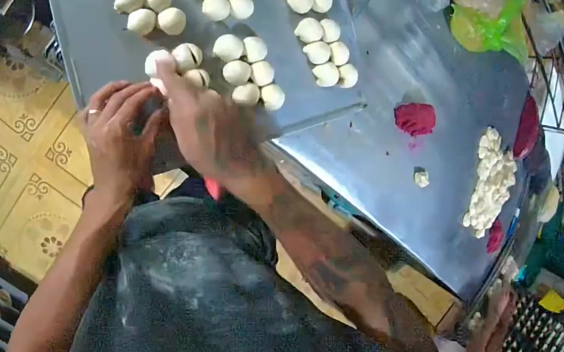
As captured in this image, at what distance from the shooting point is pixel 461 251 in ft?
3.425

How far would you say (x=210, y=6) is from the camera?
1.331 feet

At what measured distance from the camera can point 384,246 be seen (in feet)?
5.360

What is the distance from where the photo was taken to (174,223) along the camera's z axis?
455 millimetres

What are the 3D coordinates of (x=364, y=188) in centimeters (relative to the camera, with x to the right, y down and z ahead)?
(18.7, 2.9, 74.5)

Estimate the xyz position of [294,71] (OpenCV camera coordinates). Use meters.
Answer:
(0.023, -0.158, 0.499)

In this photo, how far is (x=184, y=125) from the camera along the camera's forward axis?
367 mm

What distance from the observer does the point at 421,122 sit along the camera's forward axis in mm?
751

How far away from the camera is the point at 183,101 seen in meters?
0.363

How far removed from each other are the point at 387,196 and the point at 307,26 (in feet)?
1.528

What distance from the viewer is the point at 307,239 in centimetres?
39.6

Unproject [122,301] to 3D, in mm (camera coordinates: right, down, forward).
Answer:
(-151, 129, 292)

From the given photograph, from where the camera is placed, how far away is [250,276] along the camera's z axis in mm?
367

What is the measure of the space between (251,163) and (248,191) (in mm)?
32

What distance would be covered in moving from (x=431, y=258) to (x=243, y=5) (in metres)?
0.896

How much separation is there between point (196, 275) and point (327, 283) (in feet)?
0.516
